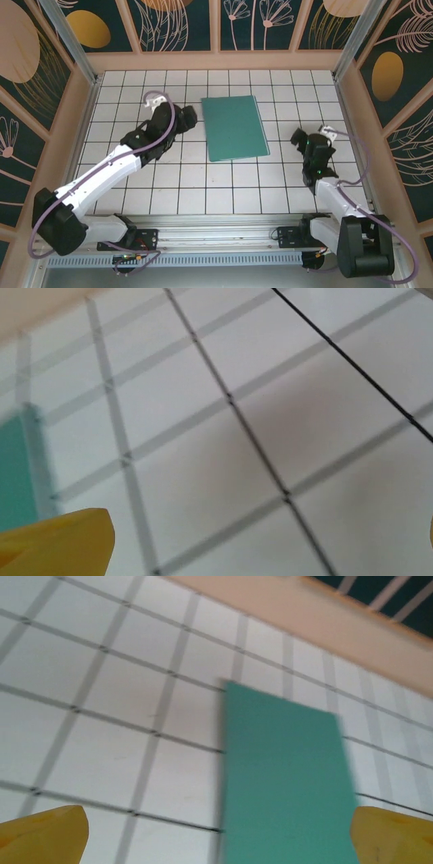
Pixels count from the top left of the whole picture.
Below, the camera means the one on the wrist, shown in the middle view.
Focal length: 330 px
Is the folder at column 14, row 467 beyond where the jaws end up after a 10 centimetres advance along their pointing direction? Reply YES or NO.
YES
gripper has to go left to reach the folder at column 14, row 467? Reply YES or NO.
YES
